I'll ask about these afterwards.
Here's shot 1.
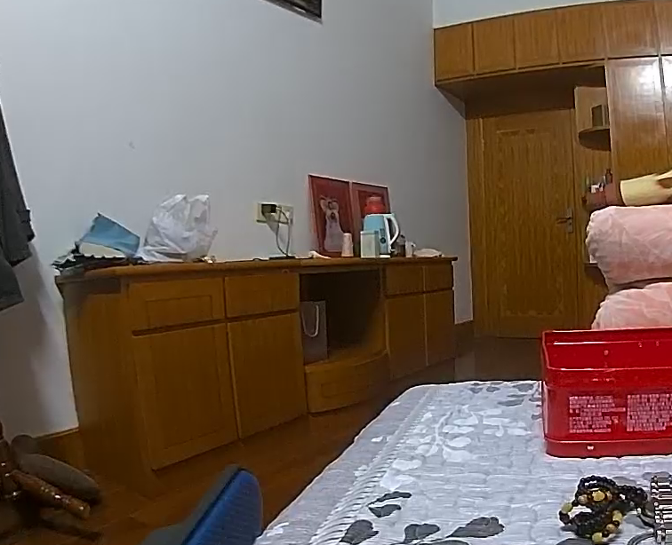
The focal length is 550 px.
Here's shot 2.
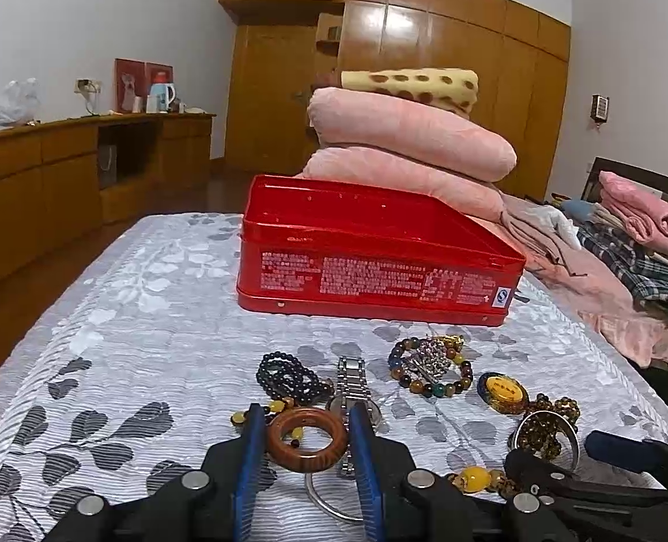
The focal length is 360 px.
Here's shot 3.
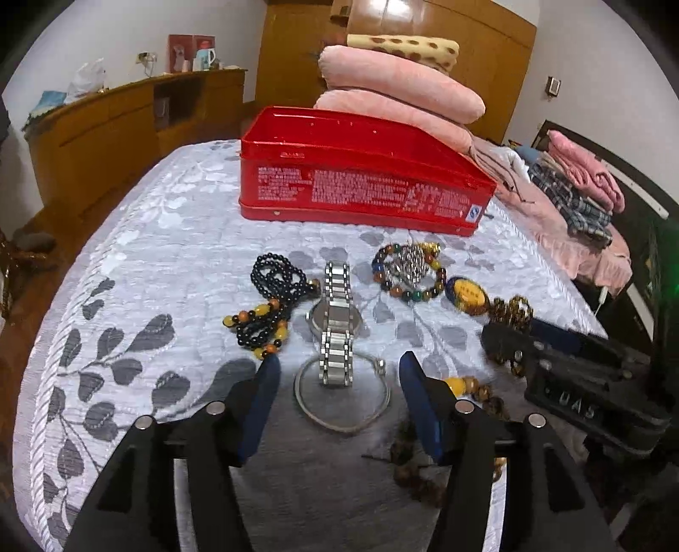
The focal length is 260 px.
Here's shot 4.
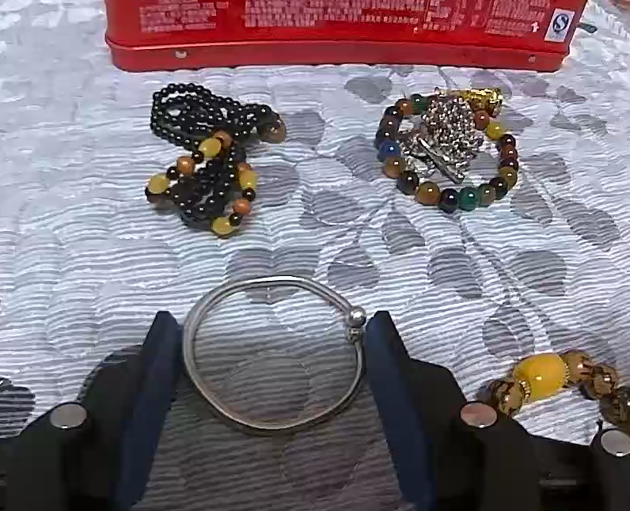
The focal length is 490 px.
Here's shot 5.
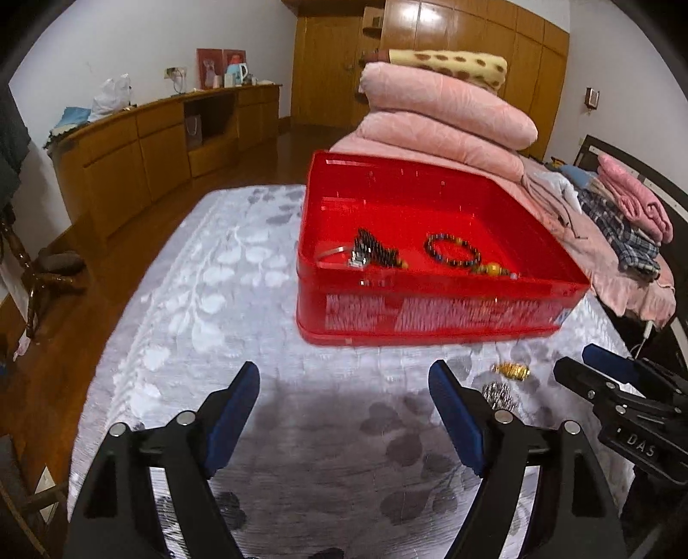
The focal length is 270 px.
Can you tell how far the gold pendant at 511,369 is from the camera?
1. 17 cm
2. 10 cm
1. 17 cm
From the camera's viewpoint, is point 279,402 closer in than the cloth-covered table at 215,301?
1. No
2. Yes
2. Yes
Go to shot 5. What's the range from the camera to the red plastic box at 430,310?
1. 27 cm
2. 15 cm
2. 15 cm
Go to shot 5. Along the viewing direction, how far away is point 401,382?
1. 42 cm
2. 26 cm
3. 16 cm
3. 16 cm
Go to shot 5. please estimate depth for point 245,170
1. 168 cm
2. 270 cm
1. 168 cm
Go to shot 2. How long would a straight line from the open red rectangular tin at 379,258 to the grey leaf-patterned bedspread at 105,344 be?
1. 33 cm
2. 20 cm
2. 20 cm
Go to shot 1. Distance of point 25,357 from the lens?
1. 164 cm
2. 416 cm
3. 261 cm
1. 164 cm
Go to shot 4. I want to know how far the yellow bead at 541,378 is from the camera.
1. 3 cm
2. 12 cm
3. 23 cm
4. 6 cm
2. 12 cm
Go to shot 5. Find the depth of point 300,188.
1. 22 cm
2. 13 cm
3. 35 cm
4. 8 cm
3. 35 cm
